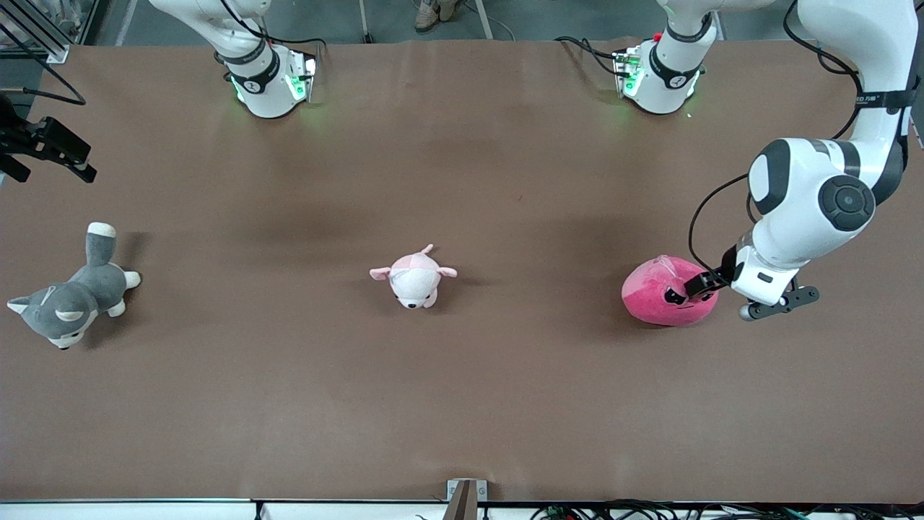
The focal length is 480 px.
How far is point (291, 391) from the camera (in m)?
1.04
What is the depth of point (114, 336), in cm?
108.5
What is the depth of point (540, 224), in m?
1.17
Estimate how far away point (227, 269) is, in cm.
114.5
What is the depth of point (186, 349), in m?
1.07
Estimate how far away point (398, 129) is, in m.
1.28
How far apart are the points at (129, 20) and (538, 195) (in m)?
2.59
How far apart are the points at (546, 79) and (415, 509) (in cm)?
111.8
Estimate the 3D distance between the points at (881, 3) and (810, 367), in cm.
76.0
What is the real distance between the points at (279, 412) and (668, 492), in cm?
82.1
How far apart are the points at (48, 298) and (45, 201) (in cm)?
41.1
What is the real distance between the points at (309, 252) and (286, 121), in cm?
39.7
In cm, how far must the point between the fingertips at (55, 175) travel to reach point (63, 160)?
7.1
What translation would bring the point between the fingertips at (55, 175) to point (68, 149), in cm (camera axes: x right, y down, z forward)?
7.0, -1.9, -6.5
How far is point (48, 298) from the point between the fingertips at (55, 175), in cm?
45.6
